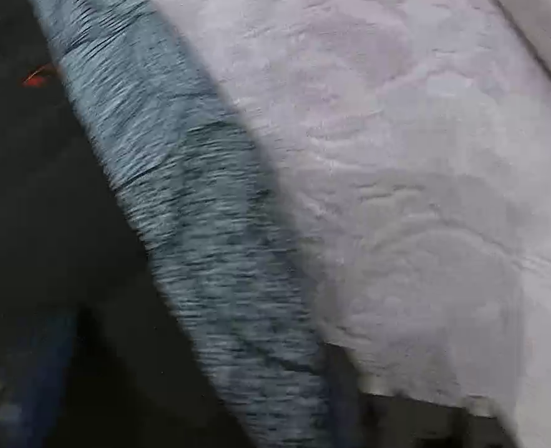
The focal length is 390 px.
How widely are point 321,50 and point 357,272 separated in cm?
8.6

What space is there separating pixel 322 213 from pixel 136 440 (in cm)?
9.4

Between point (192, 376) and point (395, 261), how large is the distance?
0.248ft

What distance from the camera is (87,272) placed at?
4.73 inches

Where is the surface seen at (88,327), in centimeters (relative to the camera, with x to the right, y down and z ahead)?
(-6.0, 3.5, 11.3)

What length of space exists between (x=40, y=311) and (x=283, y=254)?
0.086 m

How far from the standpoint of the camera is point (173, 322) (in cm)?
11.4

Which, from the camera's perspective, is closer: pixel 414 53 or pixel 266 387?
pixel 266 387

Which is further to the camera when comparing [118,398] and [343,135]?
[343,135]

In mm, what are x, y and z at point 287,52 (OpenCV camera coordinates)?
(8, -67, 143)

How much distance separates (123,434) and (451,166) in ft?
0.468

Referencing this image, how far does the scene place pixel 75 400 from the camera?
102mm

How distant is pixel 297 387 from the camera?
0.325 ft

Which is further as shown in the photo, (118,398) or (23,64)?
(23,64)

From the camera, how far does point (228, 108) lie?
0.134 meters

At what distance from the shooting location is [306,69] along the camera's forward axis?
0.141m

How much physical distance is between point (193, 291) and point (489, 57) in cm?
15.8

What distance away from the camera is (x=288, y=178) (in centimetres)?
13.1

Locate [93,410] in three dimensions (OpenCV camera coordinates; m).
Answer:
(-0.053, 0.060, 0.101)

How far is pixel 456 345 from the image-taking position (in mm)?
120

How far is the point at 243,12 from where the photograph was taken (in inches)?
5.83
